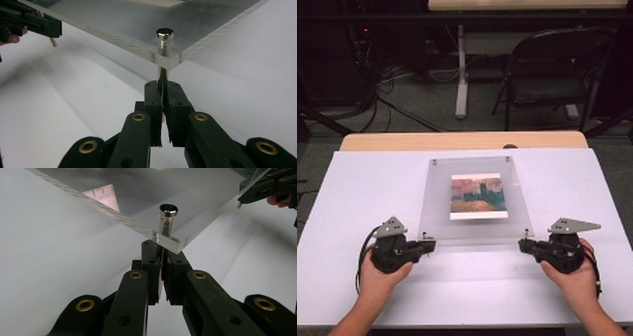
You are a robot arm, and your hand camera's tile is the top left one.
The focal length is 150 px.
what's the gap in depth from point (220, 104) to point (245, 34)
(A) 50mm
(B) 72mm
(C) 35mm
A
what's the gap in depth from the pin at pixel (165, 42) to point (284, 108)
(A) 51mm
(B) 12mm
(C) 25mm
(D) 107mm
A
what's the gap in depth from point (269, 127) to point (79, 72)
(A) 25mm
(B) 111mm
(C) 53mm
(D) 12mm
B
